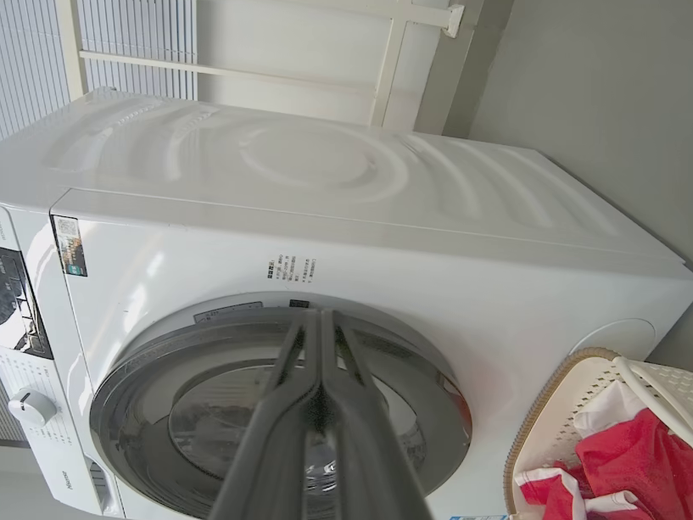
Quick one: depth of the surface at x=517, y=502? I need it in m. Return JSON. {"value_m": 0.588}
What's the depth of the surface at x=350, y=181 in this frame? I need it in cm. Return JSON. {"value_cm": 57.9}
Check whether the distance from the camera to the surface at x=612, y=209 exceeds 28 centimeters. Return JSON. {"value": true}
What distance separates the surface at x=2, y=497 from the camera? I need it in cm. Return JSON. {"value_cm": 173.1}
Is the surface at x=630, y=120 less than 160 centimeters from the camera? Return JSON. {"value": true}
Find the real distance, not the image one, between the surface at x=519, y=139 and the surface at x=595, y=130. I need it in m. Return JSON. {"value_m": 0.235}
